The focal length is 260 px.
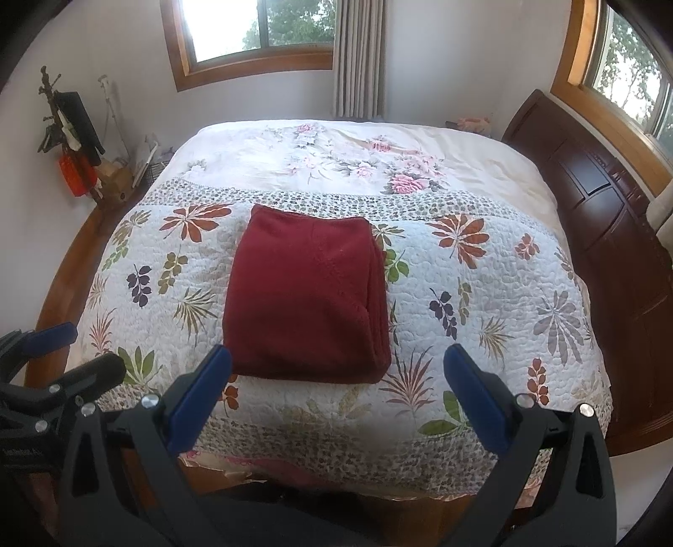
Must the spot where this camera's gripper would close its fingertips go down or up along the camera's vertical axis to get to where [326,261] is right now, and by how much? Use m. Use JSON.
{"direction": "up", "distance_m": 0.062}

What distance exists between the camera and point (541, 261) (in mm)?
458

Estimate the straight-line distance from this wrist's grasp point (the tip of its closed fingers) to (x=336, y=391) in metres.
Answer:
0.268

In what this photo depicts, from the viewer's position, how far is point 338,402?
0.356 metres

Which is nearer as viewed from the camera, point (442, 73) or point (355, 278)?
point (355, 278)

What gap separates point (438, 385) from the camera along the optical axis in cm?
37.4

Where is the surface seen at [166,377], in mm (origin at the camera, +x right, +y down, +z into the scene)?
(-302, 176, 356)

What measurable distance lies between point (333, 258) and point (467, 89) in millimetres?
1830

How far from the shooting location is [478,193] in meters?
0.790

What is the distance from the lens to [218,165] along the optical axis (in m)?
1.004

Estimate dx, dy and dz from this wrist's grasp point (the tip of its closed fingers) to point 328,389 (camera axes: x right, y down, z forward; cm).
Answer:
(-1.6, 13.1, 23.2)

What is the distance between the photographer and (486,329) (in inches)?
17.55

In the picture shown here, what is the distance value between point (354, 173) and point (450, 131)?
0.594 meters

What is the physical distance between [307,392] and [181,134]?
7.873 ft

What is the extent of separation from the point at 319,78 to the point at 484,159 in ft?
4.238

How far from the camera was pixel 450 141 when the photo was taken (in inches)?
39.07

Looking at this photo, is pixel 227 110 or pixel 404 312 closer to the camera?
pixel 404 312

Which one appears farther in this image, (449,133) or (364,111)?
(364,111)

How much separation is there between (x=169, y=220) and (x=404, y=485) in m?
0.709

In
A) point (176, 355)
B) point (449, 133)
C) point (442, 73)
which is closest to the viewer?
point (176, 355)

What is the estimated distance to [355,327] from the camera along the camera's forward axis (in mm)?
354

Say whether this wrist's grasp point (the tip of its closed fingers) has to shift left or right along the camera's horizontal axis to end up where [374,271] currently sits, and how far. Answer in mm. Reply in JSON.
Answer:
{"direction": "right", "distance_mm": 55}

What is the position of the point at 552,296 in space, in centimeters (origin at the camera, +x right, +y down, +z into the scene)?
(46.5, 4.0, 42.0)

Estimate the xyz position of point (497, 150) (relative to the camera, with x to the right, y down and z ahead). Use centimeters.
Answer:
(70.8, -56.3, 88.8)

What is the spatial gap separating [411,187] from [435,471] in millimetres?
826

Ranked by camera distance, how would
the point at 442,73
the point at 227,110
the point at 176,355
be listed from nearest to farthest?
the point at 176,355, the point at 442,73, the point at 227,110

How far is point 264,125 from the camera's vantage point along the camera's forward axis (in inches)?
46.88
